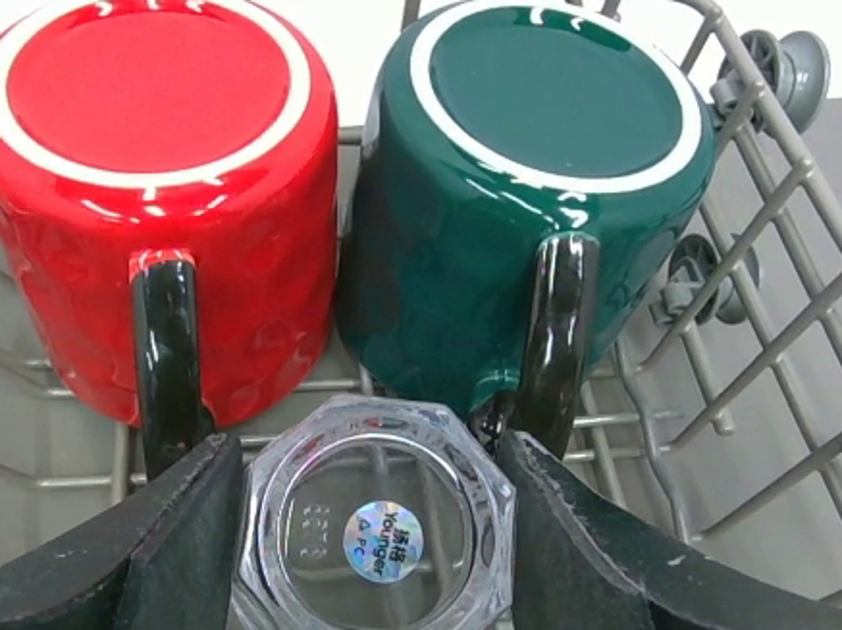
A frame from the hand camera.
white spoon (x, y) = White spoon not found
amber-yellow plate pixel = No amber-yellow plate visible
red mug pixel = (153,201)
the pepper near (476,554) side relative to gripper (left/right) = Not in the image
